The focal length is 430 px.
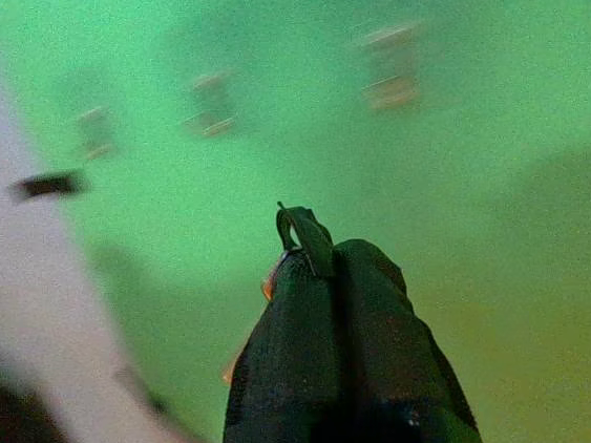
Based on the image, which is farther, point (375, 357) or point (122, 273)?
point (122, 273)

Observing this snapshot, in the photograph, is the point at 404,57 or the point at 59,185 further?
the point at 59,185

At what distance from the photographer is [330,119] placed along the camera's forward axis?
16.8cm

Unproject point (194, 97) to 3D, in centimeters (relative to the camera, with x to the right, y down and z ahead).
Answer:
(-4.8, -5.8, 19.8)

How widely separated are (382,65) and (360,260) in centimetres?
9.3

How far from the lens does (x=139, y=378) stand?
0.38m

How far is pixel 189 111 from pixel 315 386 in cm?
17.2

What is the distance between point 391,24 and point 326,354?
4.72 inches

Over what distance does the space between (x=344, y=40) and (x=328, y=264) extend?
0.10 meters

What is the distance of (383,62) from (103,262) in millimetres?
263

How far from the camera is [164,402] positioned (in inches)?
14.86

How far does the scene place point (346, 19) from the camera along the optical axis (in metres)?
0.15

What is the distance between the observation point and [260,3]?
0.530 feet

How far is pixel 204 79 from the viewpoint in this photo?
191mm

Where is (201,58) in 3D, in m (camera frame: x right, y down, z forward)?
(-0.042, -0.072, 0.187)

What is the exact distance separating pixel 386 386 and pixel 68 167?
11.29 inches

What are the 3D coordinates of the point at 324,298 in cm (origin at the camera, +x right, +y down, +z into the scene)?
(0.5, 1.4, 7.5)

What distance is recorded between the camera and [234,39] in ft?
0.57

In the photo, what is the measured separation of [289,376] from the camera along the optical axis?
0.06 metres

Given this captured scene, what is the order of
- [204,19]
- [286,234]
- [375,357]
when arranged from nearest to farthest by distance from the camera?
1. [375,357]
2. [286,234]
3. [204,19]

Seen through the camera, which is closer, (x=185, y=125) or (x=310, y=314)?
(x=310, y=314)

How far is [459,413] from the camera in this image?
61 mm

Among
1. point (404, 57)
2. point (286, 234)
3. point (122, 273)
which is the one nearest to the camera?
point (286, 234)
